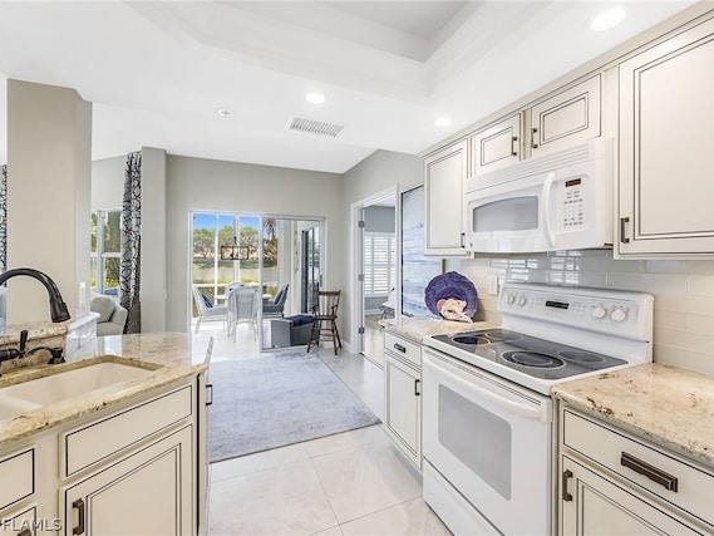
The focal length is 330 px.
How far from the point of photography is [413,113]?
2.09 m

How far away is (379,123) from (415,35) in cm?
54

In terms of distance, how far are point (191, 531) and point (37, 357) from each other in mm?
1004

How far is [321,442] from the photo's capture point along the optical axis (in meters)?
2.58

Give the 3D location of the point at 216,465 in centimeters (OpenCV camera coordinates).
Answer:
(-96, 136, 233)

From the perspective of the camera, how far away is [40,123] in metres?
1.99

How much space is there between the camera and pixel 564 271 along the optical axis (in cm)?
181

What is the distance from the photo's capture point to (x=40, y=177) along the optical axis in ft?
6.55

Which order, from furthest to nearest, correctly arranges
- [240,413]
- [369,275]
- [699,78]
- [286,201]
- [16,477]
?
[369,275] → [286,201] → [240,413] → [699,78] → [16,477]

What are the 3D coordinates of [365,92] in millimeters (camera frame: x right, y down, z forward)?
(56, -985, 1852)

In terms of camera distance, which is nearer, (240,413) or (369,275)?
(240,413)

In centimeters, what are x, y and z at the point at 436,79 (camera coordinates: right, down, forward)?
(45, -105, 182)

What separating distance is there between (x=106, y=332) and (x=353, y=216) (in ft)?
11.3

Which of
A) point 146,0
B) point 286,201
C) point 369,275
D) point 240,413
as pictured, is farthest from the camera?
point 369,275

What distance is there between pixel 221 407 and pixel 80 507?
7.40ft

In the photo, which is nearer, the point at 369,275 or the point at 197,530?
the point at 197,530

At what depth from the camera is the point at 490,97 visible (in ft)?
5.95

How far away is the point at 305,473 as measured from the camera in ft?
7.26

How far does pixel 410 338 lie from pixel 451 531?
1.01 m

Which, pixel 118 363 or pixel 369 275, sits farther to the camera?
pixel 369 275

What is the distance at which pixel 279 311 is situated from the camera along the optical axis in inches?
217

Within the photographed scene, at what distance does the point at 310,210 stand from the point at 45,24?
3836 mm

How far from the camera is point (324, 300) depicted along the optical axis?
5328 mm
